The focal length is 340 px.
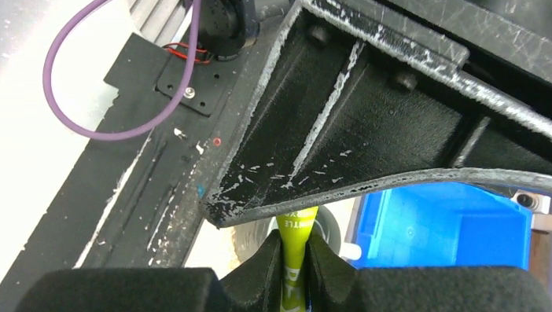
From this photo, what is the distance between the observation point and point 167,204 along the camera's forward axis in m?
0.385

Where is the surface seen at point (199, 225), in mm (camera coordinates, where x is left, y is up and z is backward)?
(87, -80, -400)

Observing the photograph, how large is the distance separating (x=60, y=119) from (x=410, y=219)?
47.6 centimetres

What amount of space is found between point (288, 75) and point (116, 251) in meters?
0.324

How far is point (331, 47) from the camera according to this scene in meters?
0.101

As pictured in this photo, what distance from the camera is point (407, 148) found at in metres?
0.097

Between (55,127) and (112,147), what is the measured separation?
0.053 metres

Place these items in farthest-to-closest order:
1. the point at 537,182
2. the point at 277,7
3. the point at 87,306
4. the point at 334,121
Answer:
1. the point at 277,7
2. the point at 334,121
3. the point at 537,182
4. the point at 87,306

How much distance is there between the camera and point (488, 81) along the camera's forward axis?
0.097 meters

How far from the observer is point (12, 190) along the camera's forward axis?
12.88 inches

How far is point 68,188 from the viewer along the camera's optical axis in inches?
13.54

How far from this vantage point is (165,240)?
0.382 m

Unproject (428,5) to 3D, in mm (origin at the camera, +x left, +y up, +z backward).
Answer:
(-44, 43, -94)

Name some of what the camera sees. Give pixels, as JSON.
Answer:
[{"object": "green tube", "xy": [291, 307]}]

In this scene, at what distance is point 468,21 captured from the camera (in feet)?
0.297

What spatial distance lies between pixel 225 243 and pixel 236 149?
0.314m

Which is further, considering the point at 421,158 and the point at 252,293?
the point at 421,158

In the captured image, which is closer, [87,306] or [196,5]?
[87,306]
